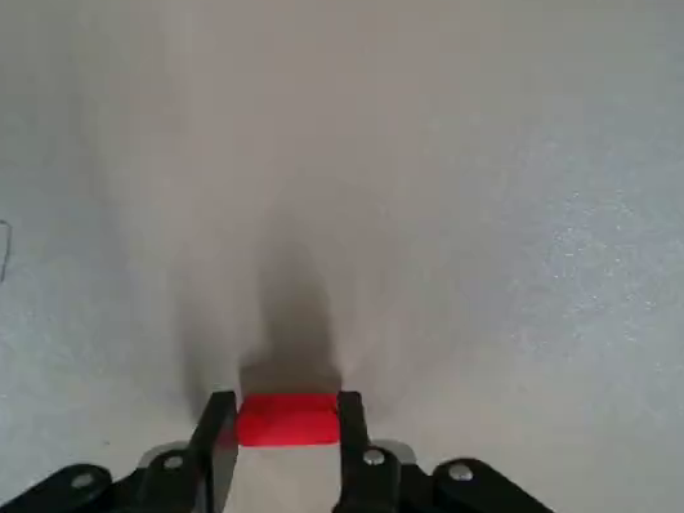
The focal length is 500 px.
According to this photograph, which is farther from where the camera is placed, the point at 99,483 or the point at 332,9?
the point at 332,9

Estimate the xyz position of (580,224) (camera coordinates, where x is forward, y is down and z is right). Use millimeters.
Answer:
(157, -10, 73)

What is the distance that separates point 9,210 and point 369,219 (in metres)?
0.113

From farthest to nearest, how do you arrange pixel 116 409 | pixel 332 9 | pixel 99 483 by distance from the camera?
pixel 116 409 > pixel 332 9 > pixel 99 483

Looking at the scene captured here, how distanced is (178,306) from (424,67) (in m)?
0.105

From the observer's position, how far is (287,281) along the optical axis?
158 mm

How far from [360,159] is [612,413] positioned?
118 mm

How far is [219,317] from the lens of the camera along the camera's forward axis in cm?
15.9

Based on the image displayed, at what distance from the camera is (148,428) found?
0.545 ft

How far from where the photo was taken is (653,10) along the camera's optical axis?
0.144 meters

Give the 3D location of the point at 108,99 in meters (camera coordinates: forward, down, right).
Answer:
(0.145, -0.047, -0.070)

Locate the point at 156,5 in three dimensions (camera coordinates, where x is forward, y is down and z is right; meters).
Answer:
(0.140, -0.073, -0.054)

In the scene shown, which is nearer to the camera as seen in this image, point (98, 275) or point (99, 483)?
point (99, 483)

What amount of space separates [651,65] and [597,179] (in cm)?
3.6

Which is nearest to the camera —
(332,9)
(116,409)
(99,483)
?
(99,483)

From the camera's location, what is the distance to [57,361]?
0.526 ft

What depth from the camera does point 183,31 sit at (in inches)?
5.57

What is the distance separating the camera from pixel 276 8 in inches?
5.55

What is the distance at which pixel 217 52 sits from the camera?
0.469 feet

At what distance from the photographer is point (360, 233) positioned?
0.155 m

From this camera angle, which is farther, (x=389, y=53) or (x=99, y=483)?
(x=389, y=53)

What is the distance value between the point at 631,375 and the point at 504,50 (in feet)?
0.365

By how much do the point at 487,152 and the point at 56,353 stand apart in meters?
0.152
